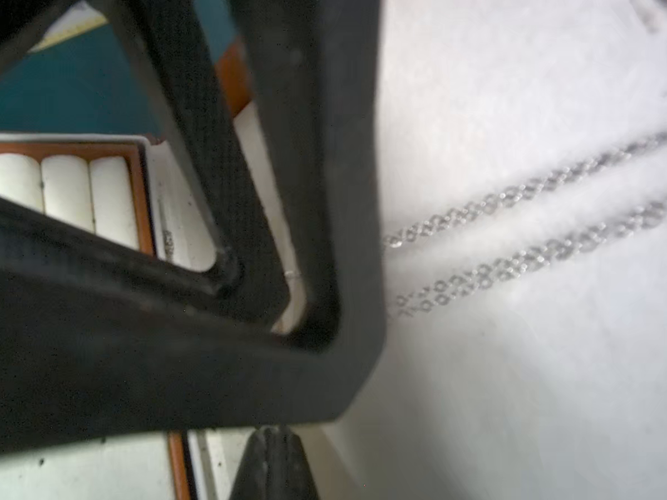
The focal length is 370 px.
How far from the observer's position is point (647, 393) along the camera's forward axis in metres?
0.077

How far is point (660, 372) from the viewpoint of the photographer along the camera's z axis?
7.6 centimetres

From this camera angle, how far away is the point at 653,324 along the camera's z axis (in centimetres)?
7.7

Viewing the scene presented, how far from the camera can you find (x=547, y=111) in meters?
0.093

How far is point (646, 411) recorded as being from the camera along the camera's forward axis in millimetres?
77

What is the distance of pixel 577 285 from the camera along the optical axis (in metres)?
0.084

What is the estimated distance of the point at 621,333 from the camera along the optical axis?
79mm

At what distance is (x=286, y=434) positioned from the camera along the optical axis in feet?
0.278
